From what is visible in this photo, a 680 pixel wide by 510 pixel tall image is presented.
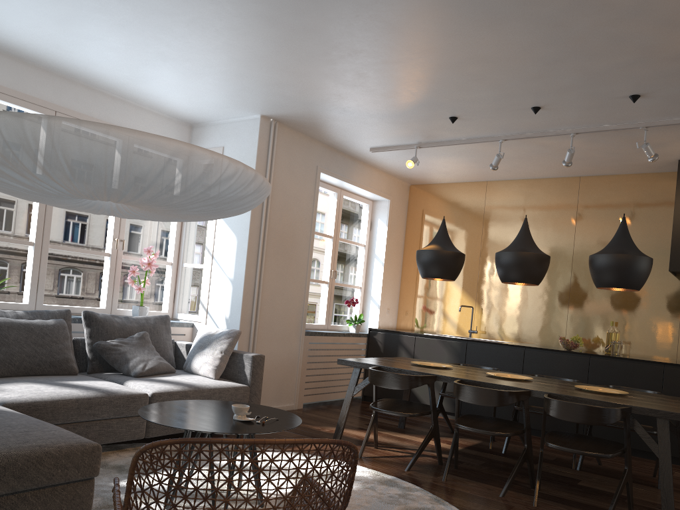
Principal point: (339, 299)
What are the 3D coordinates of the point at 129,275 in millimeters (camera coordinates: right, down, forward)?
(-1922, -213, 5369)

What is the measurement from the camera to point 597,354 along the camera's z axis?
5.64 m

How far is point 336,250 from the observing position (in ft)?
22.6

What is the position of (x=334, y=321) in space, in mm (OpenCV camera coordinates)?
(-510, 2039, 53052)

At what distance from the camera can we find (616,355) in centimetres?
577

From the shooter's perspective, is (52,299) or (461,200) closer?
(461,200)

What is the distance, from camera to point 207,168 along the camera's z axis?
7.40 feet

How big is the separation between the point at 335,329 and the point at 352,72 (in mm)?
3402

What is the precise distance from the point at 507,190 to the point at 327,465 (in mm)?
5866

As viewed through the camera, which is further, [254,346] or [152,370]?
[254,346]

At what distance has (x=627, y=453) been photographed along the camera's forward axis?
3.53 metres

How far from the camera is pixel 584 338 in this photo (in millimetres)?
6329

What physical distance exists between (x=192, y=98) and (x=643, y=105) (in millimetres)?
3622

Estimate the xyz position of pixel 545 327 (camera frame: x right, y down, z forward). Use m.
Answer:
(2.30, 0.31, 6.57)

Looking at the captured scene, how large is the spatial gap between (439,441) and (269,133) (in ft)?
10.4

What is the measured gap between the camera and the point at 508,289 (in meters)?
6.85

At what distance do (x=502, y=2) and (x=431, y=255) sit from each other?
81.6 inches

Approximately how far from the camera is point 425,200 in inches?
297

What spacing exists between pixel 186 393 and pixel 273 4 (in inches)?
102

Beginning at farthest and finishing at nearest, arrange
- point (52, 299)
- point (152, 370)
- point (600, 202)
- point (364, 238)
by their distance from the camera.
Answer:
point (52, 299) → point (364, 238) → point (600, 202) → point (152, 370)

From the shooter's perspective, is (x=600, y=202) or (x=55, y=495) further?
(x=600, y=202)

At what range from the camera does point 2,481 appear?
222 centimetres

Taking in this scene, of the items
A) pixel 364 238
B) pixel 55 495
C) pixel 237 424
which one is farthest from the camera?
pixel 364 238
